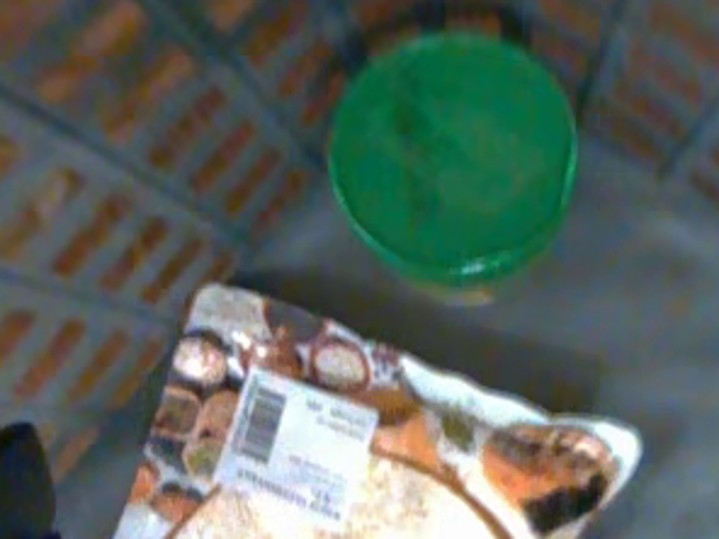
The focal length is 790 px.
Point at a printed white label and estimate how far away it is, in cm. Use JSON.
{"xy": [295, 460], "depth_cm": 25.7}
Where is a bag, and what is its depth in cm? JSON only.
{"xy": [365, 489], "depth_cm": 25.1}
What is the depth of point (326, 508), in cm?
25.2
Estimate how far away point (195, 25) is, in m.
0.178
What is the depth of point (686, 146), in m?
0.242
